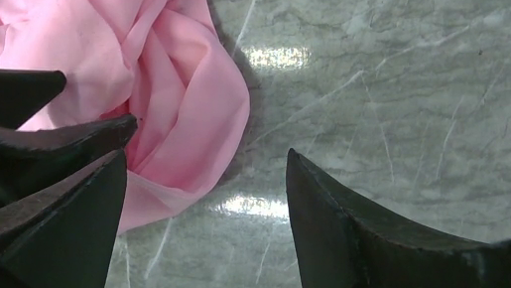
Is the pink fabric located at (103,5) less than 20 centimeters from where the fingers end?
yes
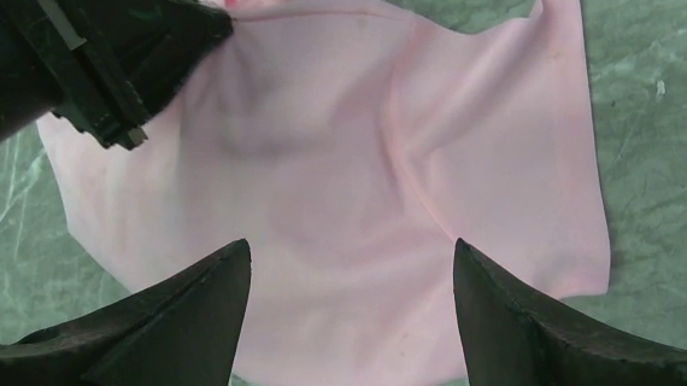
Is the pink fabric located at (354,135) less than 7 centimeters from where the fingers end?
no
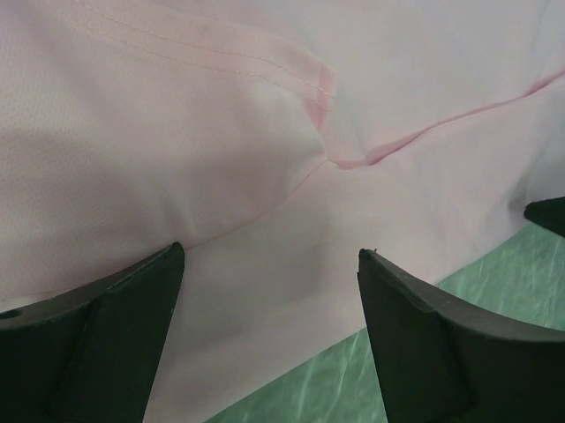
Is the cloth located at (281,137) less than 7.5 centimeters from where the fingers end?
yes
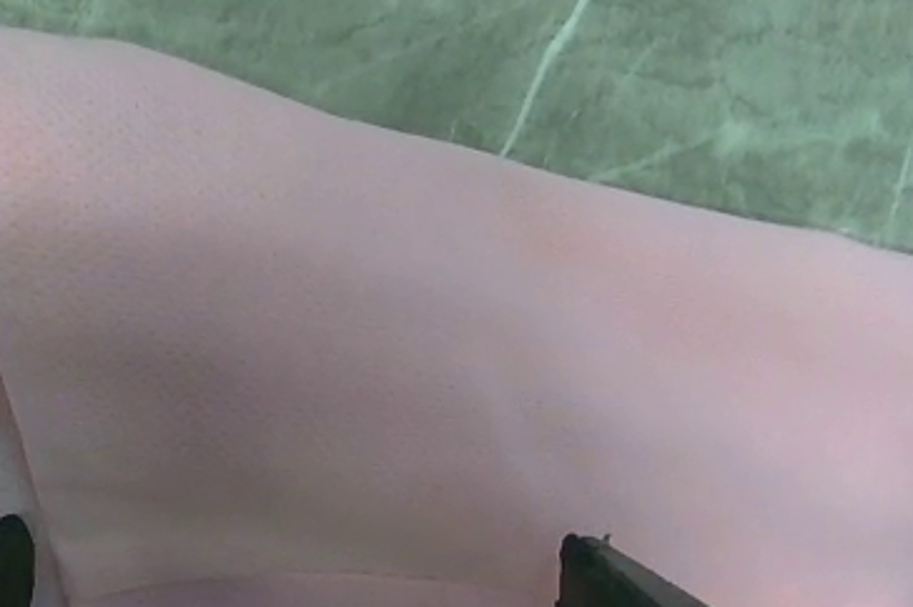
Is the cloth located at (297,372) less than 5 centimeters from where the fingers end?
yes
